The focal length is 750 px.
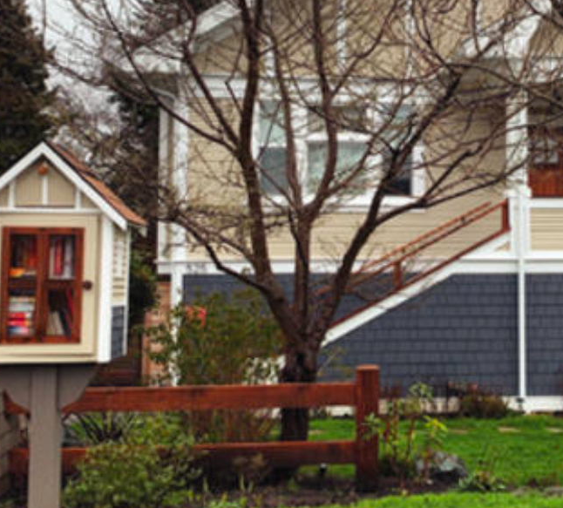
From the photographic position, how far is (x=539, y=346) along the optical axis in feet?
34.9

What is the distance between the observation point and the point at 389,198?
11448mm

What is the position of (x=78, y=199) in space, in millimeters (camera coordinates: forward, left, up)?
(4239, 1143, 311)

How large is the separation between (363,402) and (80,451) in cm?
216

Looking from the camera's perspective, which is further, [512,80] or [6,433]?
[6,433]

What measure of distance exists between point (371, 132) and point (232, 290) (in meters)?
5.37

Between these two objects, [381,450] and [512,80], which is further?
[381,450]

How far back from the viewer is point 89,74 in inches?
263

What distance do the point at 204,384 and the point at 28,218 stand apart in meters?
2.82

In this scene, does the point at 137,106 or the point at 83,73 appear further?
the point at 137,106

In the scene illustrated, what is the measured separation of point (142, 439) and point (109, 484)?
0.40 meters

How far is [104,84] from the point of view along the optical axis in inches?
260

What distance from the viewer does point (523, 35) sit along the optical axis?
9.67 meters

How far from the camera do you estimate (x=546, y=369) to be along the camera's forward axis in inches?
418

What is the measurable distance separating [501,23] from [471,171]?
1.43 metres

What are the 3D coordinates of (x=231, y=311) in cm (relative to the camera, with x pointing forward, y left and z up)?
(682, 45, -51)

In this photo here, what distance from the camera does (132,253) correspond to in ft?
34.1

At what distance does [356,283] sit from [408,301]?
11.8 feet

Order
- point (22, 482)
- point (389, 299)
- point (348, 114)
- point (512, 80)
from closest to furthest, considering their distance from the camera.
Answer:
1. point (512, 80)
2. point (22, 482)
3. point (348, 114)
4. point (389, 299)

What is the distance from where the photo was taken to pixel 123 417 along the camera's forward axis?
6.35m

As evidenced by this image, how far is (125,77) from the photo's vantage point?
6.62 m

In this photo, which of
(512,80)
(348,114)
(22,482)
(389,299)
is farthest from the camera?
(389,299)

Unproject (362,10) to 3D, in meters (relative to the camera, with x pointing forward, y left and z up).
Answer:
(7.09, -0.79, 2.35)
